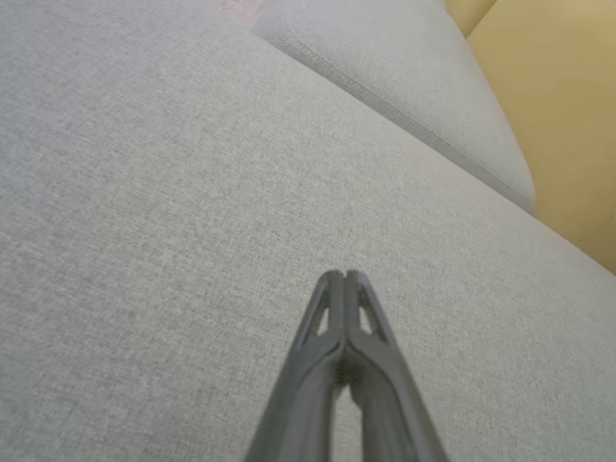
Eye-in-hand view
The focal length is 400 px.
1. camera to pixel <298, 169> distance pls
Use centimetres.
roughly 27.2 cm
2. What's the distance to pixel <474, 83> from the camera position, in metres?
roughly 0.842 m
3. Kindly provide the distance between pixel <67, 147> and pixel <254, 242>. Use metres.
roughly 0.098 m
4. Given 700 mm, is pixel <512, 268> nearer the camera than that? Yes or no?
yes
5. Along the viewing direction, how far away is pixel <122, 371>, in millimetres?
roughly 150 mm
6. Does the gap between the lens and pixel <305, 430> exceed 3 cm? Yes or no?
yes
